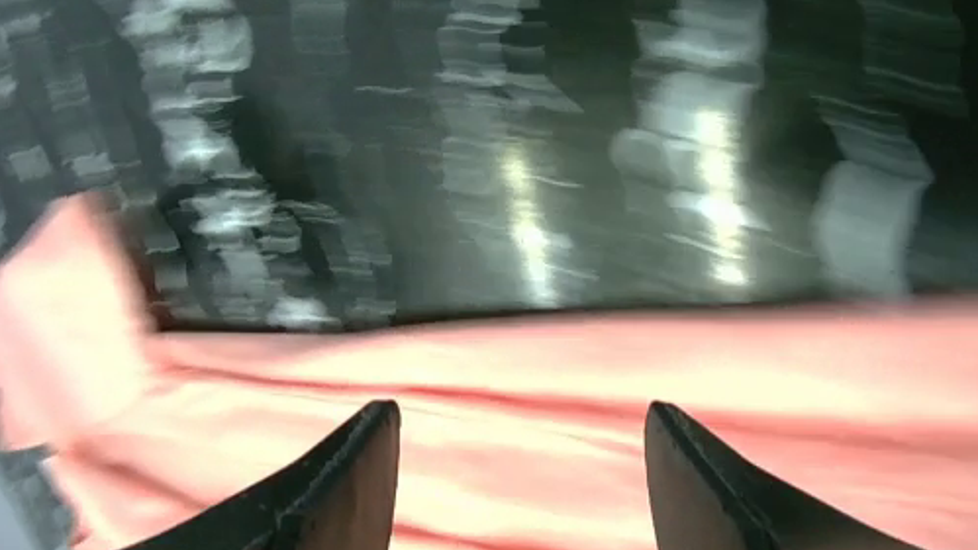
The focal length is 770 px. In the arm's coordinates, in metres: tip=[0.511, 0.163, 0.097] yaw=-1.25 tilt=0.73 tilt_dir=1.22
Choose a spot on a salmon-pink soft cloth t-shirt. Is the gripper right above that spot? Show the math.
Salmon-pink soft cloth t-shirt: pixel (977, 427)
Where the gripper would land: (697, 279)
Gap right in the image ≈ 0.074 m
Gap up in the image ≈ -0.019 m
Image right, in the arm's axes = (cos(yaw), sin(yaw)) = (cos(-1.25), sin(-1.25)) = (0.315, -0.949)
Image up, in the arm's axes = (-sin(yaw), cos(yaw)) = (0.949, 0.315)
Move = gap right × image right + gap up × image up = 0.074 × (0.315, -0.949) + (-0.019) × (0.949, 0.315) = (0.005, -0.076) m
Target = tip + move = (0.511, 0.163) + (0.005, -0.076) = (0.516, 0.087) m
Length of the move = √(0.005² + (-0.076)²) = 0.076 m
Lined up (within 0.02 m)? 0.076 ≥ 0.02, so no
